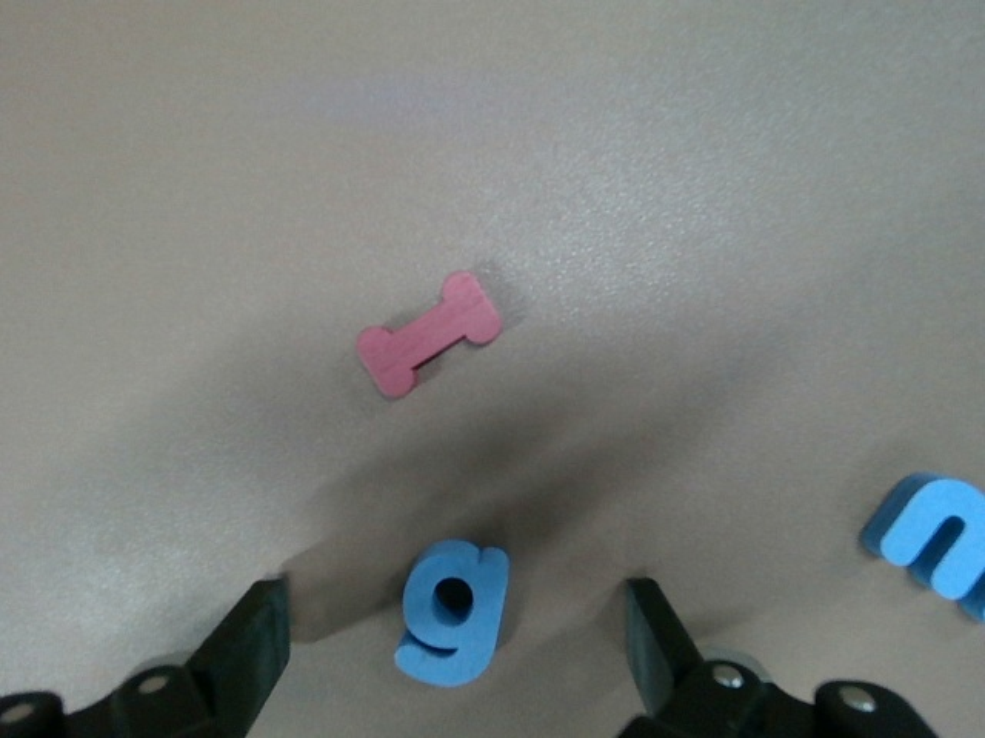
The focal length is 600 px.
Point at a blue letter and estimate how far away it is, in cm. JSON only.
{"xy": [456, 583], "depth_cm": 14.6}
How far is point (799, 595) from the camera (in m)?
0.140
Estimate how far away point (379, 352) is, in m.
0.134
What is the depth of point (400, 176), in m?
0.139
